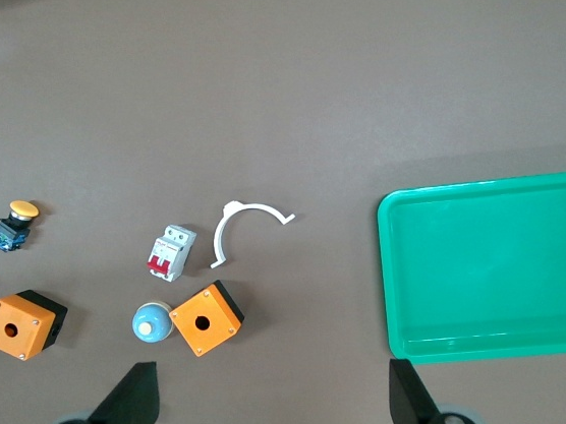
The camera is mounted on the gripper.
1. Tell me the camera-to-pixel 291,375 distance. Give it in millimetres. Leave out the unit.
623
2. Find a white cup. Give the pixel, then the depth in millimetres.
no white cup in this image
